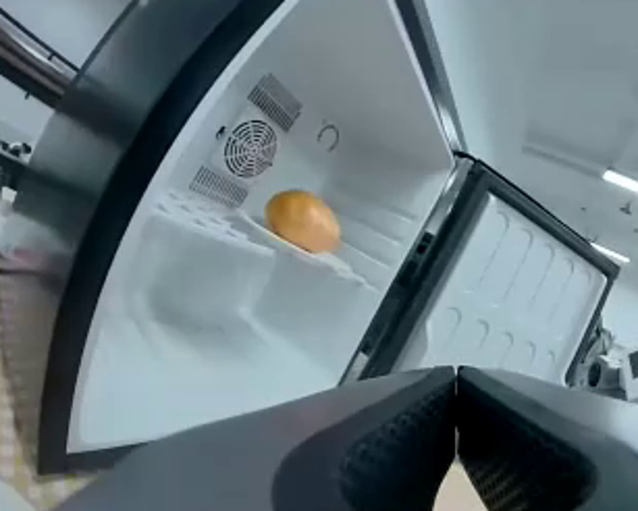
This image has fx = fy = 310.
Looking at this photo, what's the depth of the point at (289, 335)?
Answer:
That's 56.8 centimeters.
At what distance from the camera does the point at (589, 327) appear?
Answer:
Estimated at 47.5 centimeters.
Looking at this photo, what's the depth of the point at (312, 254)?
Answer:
I'd say 40.9 centimeters.
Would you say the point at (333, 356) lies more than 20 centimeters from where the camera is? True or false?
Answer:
True.
